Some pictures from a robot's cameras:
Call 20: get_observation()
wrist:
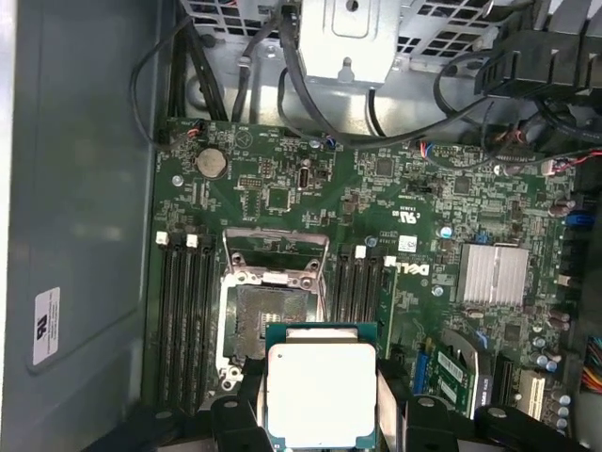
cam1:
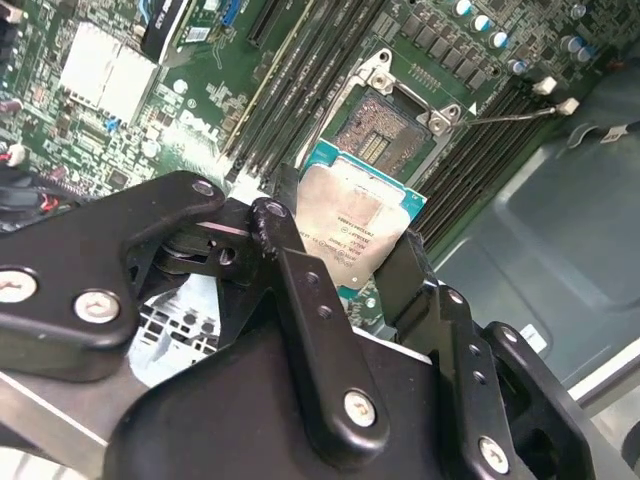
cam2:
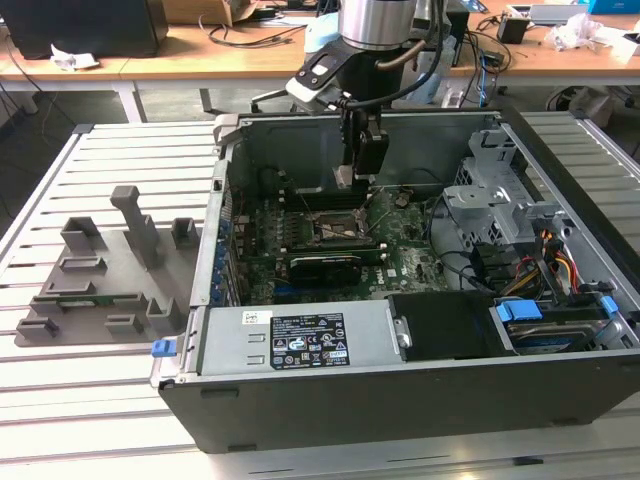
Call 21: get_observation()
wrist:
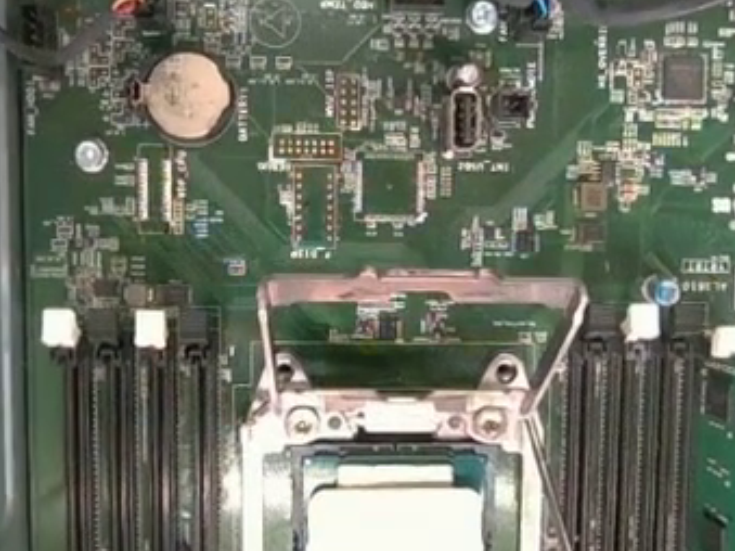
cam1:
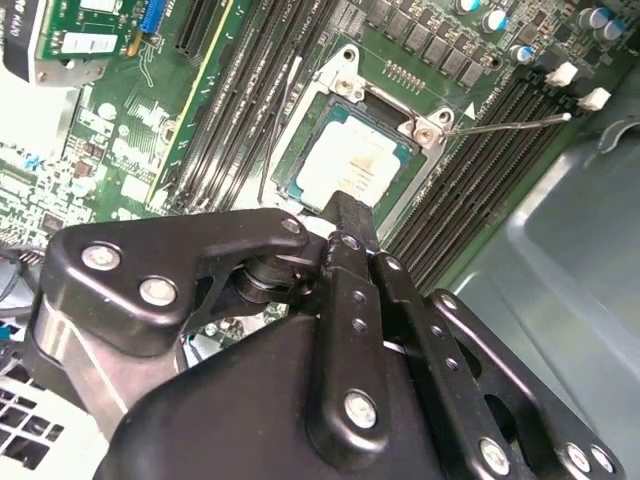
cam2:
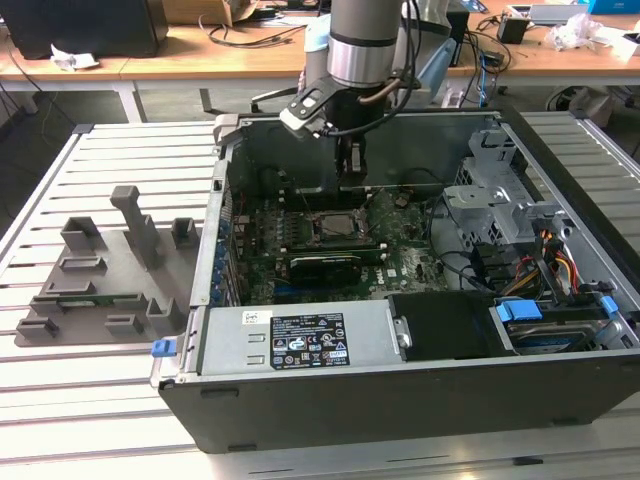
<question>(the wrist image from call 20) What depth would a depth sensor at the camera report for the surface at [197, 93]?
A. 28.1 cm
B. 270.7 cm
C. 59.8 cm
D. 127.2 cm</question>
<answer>A. 28.1 cm</answer>
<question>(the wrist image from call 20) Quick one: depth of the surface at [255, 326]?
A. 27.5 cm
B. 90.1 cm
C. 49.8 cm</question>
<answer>A. 27.5 cm</answer>
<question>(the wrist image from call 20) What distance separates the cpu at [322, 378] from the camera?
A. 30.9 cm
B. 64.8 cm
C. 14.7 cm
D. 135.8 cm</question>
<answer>C. 14.7 cm</answer>
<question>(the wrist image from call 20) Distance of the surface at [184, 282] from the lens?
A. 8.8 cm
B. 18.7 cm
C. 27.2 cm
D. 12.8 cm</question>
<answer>C. 27.2 cm</answer>
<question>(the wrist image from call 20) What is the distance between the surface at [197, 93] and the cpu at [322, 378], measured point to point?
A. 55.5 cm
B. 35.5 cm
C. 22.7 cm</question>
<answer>C. 22.7 cm</answer>
